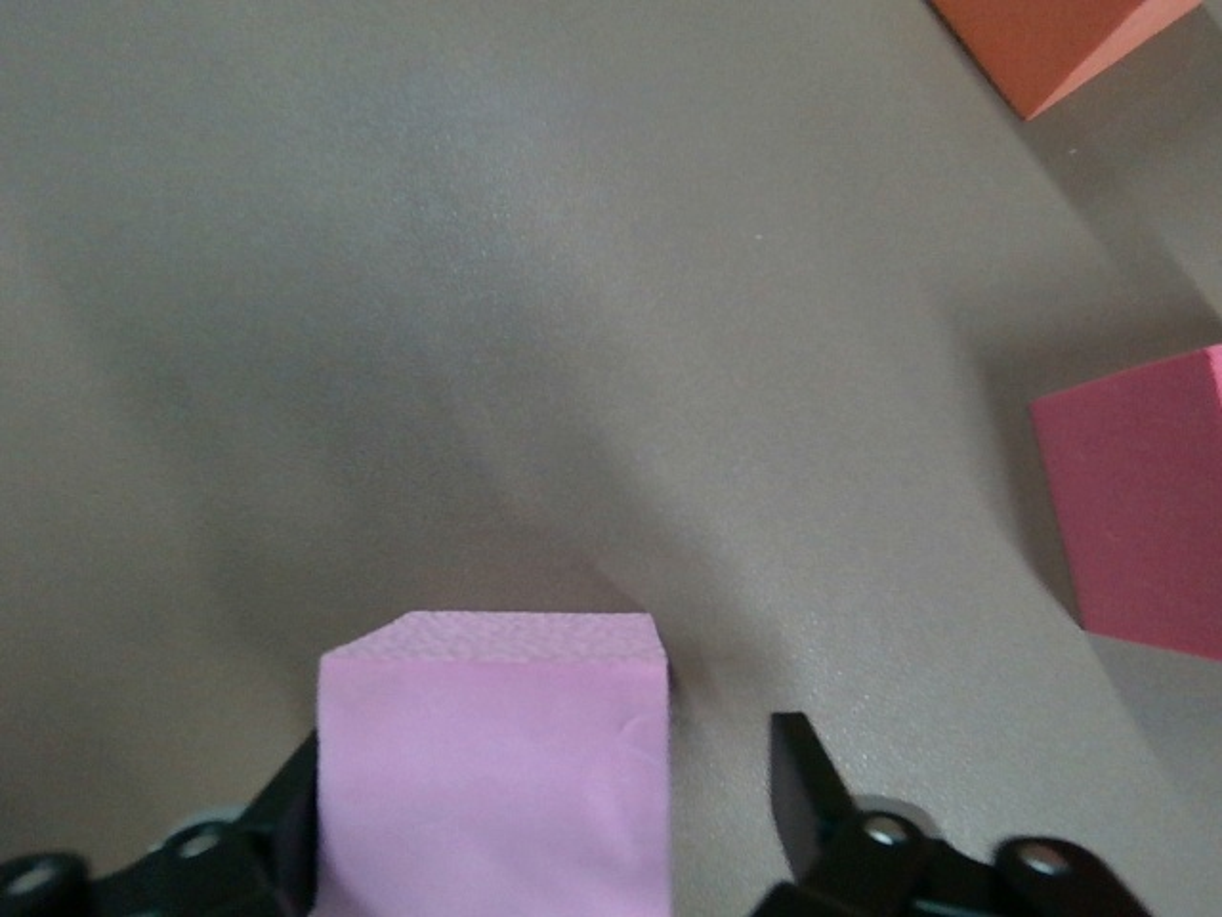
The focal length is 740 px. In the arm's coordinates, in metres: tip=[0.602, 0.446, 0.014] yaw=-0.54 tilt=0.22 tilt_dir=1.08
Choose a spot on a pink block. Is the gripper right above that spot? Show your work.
Pink block: at (499, 774)
Spot straight below the gripper: (567, 730)
Gap right in the picture ≈ -0.008 m
Gap up in the picture ≈ 0.004 m
Picture right, in the arm's axes = (cos(yaw), sin(yaw)) = (cos(-0.54), sin(-0.54)) = (0.858, -0.514)
Picture up, in the arm's axes = (-sin(yaw), cos(yaw)) = (0.514, 0.858)
Move = gap right × picture right + gap up × picture up = -0.008 × (0.858, -0.514) + 0.004 × (0.514, 0.858) = (-0.005, 0.008) m
New position = tip + move = (0.602, 0.446) + (-0.005, 0.008) = (0.597, 0.454) m
Distance to move = √((-0.005)² + 0.008²) = 0.009 m
Lined up (within 0.02 m)? 0.009 < 0.02, so yes
